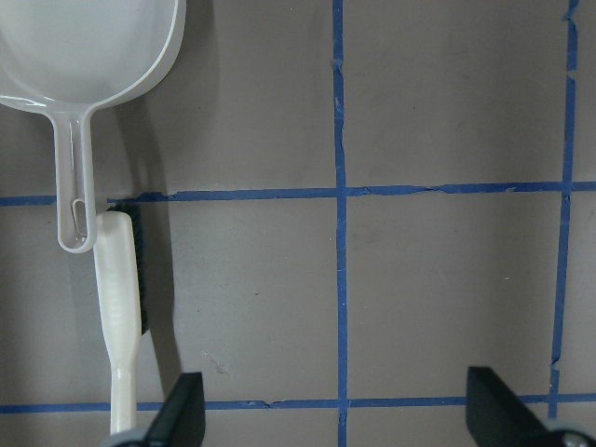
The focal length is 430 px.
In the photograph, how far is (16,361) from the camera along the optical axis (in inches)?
19.30

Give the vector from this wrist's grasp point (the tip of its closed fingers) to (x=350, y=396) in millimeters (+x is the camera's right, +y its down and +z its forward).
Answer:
(46, 138, 330)

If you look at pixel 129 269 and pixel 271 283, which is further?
pixel 271 283

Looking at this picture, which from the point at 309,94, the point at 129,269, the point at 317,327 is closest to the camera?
the point at 129,269

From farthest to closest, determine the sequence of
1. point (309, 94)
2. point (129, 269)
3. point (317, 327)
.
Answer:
point (317, 327)
point (309, 94)
point (129, 269)

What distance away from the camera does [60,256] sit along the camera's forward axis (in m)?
0.474

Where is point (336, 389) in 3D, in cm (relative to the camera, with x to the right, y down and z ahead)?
(4.1, 18.8, 49.0)

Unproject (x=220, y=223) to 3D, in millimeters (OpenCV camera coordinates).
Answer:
(-86, 0, 466)

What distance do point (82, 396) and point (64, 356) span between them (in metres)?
0.051

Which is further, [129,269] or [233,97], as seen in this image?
[233,97]

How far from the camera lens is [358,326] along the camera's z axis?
480mm

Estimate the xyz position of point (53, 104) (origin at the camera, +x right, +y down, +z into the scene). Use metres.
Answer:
(-0.242, -0.117, 0.423)

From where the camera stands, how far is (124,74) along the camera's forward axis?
447 mm

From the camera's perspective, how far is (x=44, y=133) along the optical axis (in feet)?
1.502

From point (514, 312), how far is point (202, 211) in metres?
0.358

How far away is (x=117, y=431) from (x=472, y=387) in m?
0.396

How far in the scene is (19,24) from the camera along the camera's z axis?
1.452 ft

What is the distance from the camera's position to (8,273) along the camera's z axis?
47.7 centimetres

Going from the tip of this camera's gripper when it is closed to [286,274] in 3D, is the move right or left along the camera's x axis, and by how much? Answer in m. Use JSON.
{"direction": "left", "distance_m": 0.027}

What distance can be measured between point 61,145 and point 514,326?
495 millimetres

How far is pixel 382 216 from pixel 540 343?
0.749ft

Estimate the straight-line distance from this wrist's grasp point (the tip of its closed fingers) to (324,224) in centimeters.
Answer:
31.1

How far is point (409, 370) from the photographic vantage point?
0.486 metres

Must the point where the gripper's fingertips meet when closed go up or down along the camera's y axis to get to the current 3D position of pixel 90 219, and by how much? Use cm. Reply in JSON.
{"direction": "up", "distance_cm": 6.1}

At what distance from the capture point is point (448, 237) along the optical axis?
46.5cm

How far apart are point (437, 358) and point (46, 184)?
0.468 meters

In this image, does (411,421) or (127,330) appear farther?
(411,421)
